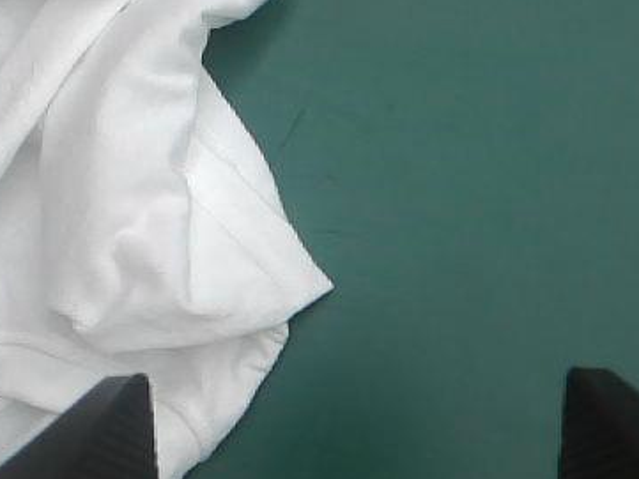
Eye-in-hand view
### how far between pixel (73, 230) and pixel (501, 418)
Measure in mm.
165

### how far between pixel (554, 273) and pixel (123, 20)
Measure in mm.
187

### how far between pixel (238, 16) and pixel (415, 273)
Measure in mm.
119

